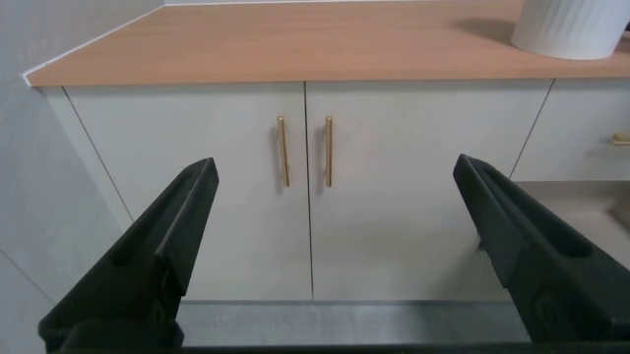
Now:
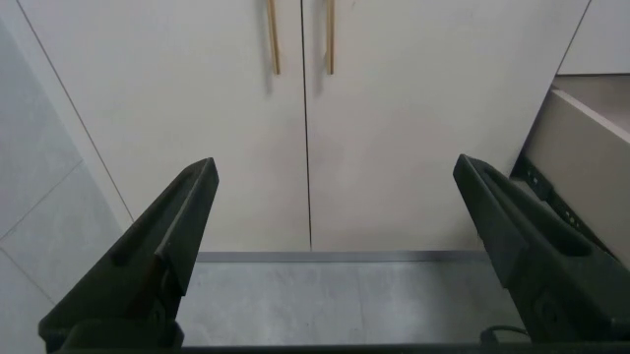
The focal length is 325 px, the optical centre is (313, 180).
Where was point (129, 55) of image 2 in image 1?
[169, 169]
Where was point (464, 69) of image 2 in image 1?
[437, 179]
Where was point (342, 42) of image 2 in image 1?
[338, 162]
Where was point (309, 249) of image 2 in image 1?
[311, 297]
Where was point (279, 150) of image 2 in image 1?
[286, 231]
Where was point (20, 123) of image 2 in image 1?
[82, 222]
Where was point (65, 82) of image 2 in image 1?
[116, 185]
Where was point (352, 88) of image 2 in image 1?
[347, 190]
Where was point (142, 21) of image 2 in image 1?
[181, 148]
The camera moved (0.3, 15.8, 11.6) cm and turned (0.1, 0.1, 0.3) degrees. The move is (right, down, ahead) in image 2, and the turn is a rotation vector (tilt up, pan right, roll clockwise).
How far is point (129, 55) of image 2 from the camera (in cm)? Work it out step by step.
Match in image 1: (169, 169)
Lens distortion: small
Without the rotation = (169, 169) rotated by (-0.1, -0.1, -0.3) degrees = (168, 170)
Shift in y = 170 - 55 = 115 px
Pixels from centre = 170 - 180 = -10 px
Depth = (focal length * move down - pixels from centre * move ahead) / shift = (325 * 15.8 - (-10) * 11.6) / 115 = (5135 - (-116)) / 115 = 5251 / 115 = 45.7 cm
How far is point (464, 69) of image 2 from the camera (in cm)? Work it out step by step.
Match in image 1: (437, 179)
Lens distortion: small
Without the rotation = (437, 179) rotated by (-0.1, -0.1, -0.3) degrees = (436, 179)
Shift in y = 179 - 69 = 110 px
Pixels from centre = 179 - 180 = -1 px
Depth = (focal length * move down - pixels from centre * move ahead) / shift = (325 * 15.8 - (-1) * 11.6) / 110 = (5135 - (-11.6)) / 110 = 5146.6 / 110 = 46.8 cm
